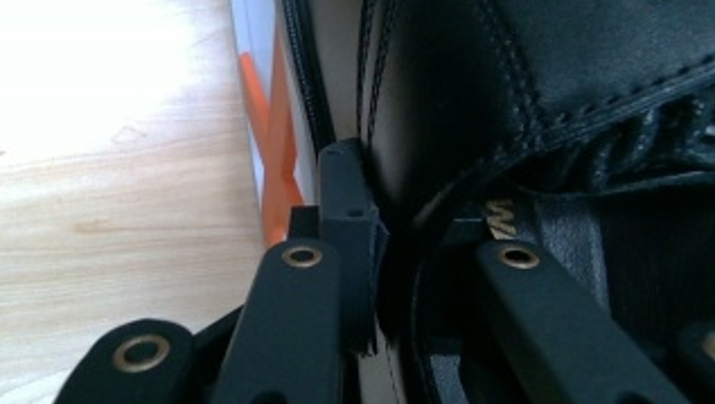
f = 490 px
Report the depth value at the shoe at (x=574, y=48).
6.7 cm
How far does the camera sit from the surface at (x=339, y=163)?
9.9 cm
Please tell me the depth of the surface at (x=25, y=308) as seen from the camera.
30.7 cm
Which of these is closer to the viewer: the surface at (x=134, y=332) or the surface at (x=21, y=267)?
the surface at (x=134, y=332)
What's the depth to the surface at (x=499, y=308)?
7.0 cm
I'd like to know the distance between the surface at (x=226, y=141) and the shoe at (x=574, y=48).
28.8 cm
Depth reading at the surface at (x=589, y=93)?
6.6 cm
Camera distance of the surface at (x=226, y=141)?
32.9 cm
